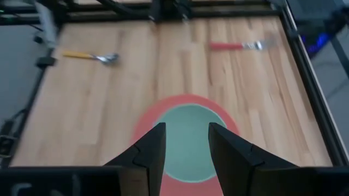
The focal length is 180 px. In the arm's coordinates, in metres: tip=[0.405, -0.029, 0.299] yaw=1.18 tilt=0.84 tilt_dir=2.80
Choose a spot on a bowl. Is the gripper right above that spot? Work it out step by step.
Bowl: pixel (190, 138)
Going straight down, the gripper lands at: (185, 171)
Offset right in the image ≈ 0.013 m
Offset up in the image ≈ 0.069 m
Image right, in the arm's axes = (cos(yaw), sin(yaw)) = (cos(1.18), sin(1.18)) = (0.381, 0.925)
Image up, in the arm's axes = (-sin(yaw), cos(yaw)) = (-0.925, 0.381)
Move = offset right × image right + offset up × image up = 0.013 × (0.381, 0.925) + 0.069 × (-0.925, 0.381) = (-0.059, 0.038) m
New position = tip + move = (0.405, -0.029) + (-0.059, 0.038) = (0.346, 0.009) m
Distance to move = √((-0.059)² + 0.038²) = 0.070 m
Lined up (within 0.02 m)? 0.070 ≥ 0.02, so no
